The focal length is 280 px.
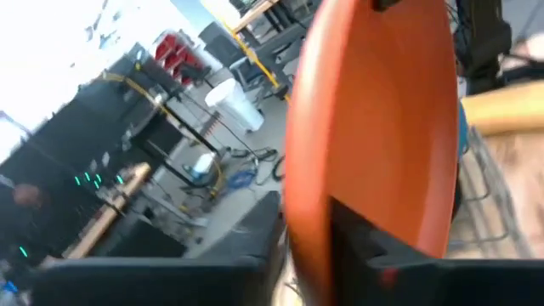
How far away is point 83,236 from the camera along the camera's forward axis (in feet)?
6.384

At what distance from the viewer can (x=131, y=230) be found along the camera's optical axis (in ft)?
7.282

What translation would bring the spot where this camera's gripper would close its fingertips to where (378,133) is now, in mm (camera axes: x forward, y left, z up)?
(45, -49, 31)

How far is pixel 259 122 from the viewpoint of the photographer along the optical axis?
3253mm

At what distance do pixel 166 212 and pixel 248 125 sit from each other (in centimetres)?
129.2

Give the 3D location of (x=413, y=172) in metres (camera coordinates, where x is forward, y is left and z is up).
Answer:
(0.189, -0.096, -0.011)

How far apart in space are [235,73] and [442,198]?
3213mm

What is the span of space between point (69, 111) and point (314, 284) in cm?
294.4

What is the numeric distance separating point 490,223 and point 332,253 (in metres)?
0.448

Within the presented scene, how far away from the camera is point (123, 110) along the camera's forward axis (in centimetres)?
260.6

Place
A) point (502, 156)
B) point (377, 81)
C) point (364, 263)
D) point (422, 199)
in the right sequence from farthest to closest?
1. point (502, 156)
2. point (422, 199)
3. point (377, 81)
4. point (364, 263)

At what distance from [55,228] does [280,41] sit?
2.271 meters

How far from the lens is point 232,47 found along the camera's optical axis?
3.283 metres

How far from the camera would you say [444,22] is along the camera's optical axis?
17.4 cm

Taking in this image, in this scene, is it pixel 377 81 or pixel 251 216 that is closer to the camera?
pixel 251 216

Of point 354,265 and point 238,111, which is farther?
point 238,111

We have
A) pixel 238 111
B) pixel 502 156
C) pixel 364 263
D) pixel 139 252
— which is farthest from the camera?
pixel 238 111

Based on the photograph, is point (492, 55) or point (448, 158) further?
point (492, 55)

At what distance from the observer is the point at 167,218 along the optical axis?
8.773 feet

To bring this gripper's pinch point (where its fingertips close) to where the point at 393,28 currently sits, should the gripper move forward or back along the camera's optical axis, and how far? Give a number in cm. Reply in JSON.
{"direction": "forward", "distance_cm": 4.1}

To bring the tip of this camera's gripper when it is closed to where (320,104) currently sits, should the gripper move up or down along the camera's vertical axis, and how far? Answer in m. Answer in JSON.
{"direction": "up", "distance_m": 0.034}

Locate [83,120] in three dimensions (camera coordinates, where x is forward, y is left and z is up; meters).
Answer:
(2.435, 1.701, 0.316)

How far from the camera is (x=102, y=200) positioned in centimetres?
204.3

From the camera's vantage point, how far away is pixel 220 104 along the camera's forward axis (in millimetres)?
2950

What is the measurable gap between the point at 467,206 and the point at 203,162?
9.554 feet

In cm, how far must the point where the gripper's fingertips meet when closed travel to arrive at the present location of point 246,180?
250.0

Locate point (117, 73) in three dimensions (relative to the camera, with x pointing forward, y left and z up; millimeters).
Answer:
(2460, 1409, 739)
